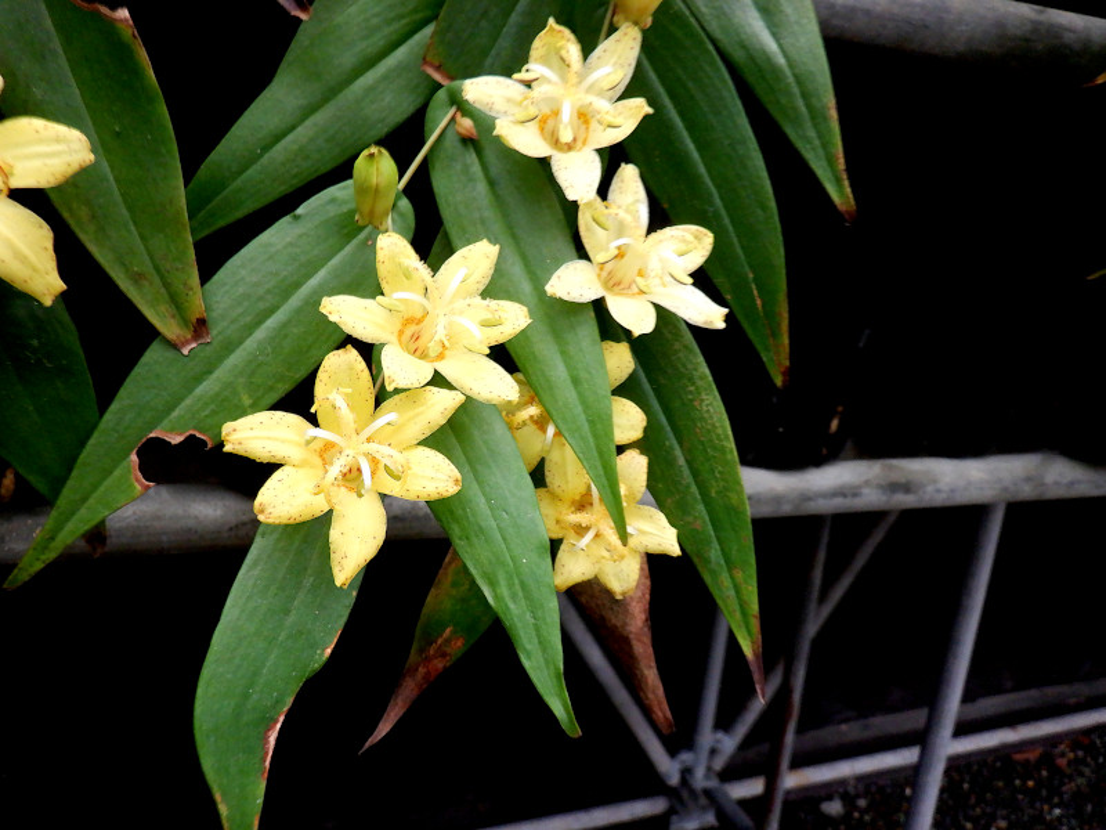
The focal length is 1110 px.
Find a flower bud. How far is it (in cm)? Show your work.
Pixel: (375, 187)
Endpoints: (373, 226), (375, 145)
Size in pixels = sqrt((375 - 373)^2 + (226 - 145)^2) = 81 px
True size ≈ 2.0 cm
Distance from the camera = focal length * true size / size in pixels = 1110 * 2.0 / 81 = 27.4 cm
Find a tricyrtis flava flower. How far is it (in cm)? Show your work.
Pixel: (347, 457)
Endpoints: (261, 487), (463, 401)
Size in pixels = sqrt((463 - 261)^2 + (487 - 401)^2) = 220 px
True size ≈ 5.2 cm
Distance from the camera = focal length * true size / size in pixels = 1110 * 5.2 / 220 = 26.2 cm
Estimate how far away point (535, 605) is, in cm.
27.0
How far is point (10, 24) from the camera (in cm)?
26.9
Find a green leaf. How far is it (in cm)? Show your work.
Pixel: (521, 275)
Endpoints: (447, 89), (621, 533)
Size in pixels = sqrt((621 - 447)^2 + (533 - 89)^2) = 477 px
True size ≈ 12.4 cm
Distance from the camera = focal length * true size / size in pixels = 1110 * 12.4 / 477 = 28.9 cm
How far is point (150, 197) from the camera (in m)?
0.277
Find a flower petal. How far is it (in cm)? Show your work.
Pixel: (354, 531)
Endpoints: (344, 587), (365, 491)
Size in pixels = sqrt((365 - 344)^2 + (587 - 491)^2) = 98 px
True size ≈ 2.3 cm
Distance from the camera = focal length * true size / size in pixels = 1110 * 2.3 / 98 = 26.1 cm
